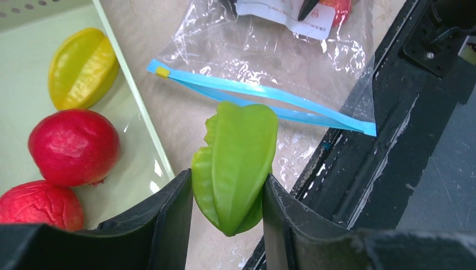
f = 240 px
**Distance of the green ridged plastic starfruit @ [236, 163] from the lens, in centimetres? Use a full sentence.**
From the viewpoint of this photo, the green ridged plastic starfruit @ [236, 163] is 13.1 centimetres away.

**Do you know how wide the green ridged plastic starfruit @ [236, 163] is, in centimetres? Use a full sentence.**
The estimated width of the green ridged plastic starfruit @ [236, 163] is 4.4 centimetres.

